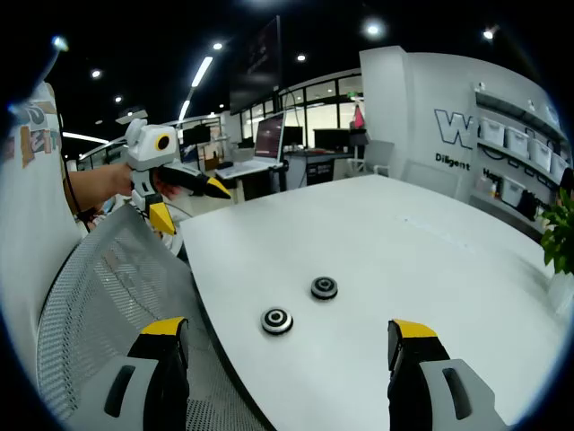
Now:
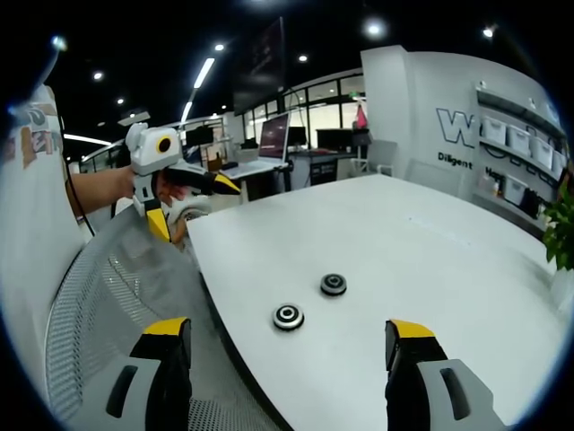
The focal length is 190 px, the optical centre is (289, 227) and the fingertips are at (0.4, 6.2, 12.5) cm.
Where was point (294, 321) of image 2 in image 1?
[283, 324]
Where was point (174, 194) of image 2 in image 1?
[166, 193]
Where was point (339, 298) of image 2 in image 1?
[330, 302]
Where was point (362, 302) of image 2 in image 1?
[354, 304]
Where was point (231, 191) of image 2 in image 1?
[222, 194]
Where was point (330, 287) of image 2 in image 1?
[320, 291]
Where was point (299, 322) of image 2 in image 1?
[288, 326]
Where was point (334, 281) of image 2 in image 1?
[324, 284]
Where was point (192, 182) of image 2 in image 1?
[185, 183]
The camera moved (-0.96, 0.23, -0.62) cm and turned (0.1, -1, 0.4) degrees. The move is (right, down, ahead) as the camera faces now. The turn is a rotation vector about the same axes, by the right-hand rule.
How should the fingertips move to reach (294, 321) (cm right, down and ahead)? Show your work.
Same point in image 1: (283, 324)
Lens distortion: small
With the camera's turn undone = (283, 324) rotated by (-0.1, 1, -0.4) degrees = (287, 324)
Parallax in x = 287 - 294 = -7 px, too small to triangulate
Depth ~ 22.9 cm
Right of the camera ~ 0.7 cm
Down from the camera ~ 12.3 cm
Offset = (right, down, depth) - fingertips = (0.7, 12.3, 22.9) - (0.4, 6.2, 12.5) = (0.3, 6.1, 10.4) cm
Between the fingers? no
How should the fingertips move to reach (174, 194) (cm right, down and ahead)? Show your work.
Same point in image 1: (166, 193)
Lens distortion: too large to triangulate
Depth ~ 26.9 cm
Right of the camera ~ -18.9 cm
Down from the camera ~ -5.5 cm
Offset = (right, down, depth) - fingertips = (-18.9, -5.5, 26.9) - (0.4, 6.2, 12.5) = (-19.3, -11.7, 14.4) cm
Between the fingers? no
